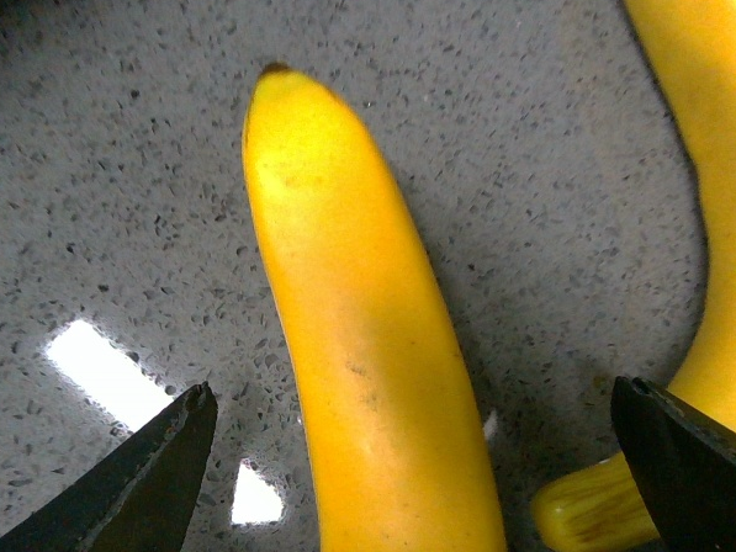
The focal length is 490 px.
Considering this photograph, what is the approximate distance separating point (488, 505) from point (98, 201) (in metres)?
0.124

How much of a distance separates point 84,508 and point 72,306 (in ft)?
0.256

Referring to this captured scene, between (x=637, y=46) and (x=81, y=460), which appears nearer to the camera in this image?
(x=81, y=460)

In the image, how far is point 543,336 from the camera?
0.443 ft

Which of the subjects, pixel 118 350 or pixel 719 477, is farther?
pixel 118 350

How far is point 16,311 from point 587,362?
0.153 m

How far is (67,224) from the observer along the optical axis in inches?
5.18

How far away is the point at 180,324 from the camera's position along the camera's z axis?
128 millimetres

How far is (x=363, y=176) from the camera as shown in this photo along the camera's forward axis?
10.8cm

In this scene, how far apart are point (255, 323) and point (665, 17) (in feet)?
0.450

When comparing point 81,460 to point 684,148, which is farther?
point 684,148

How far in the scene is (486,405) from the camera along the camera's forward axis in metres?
0.129

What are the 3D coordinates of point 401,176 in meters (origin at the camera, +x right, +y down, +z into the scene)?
(0.010, -0.029, 0.143)

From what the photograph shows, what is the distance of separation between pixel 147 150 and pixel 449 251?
9.0 cm

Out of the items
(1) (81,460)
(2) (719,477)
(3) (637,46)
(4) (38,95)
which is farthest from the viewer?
(3) (637,46)

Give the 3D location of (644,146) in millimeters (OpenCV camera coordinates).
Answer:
(85, -40, 151)

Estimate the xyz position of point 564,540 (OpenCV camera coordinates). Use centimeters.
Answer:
(4.1, 5.5, 10.2)

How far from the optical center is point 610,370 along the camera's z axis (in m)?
0.134

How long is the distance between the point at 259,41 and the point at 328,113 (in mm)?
54

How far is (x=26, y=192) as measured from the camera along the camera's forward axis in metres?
0.133

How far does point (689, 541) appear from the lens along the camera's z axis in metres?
0.081

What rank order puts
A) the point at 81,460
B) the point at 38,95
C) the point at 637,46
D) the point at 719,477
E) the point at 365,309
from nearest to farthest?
1. the point at 719,477
2. the point at 365,309
3. the point at 81,460
4. the point at 38,95
5. the point at 637,46

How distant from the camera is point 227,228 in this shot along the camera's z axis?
13.5cm
